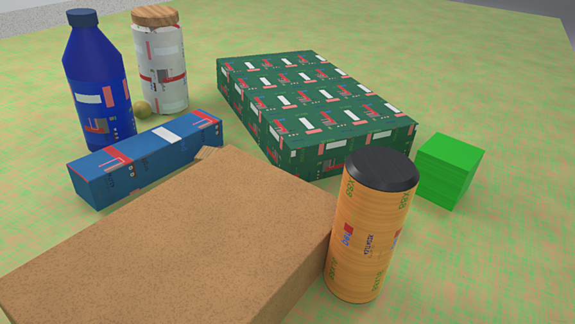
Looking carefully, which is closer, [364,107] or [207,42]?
[364,107]

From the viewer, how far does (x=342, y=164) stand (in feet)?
1.506

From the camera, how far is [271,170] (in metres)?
0.379

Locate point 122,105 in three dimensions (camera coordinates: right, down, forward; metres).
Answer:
(-0.203, -0.069, 0.450)

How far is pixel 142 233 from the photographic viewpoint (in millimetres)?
298

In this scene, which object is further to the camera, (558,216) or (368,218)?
(558,216)

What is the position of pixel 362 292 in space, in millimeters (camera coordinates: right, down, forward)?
(62, 109, 303)

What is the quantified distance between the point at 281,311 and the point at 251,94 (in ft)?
1.035

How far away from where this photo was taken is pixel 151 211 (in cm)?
31.8

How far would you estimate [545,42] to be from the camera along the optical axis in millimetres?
1053

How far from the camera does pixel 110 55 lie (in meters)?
0.417

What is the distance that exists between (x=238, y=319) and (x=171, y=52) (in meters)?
0.394

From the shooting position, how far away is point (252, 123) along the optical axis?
1.688 ft

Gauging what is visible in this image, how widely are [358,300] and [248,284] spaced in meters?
0.104

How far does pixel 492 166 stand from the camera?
20.02 inches

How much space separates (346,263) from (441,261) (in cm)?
13.0
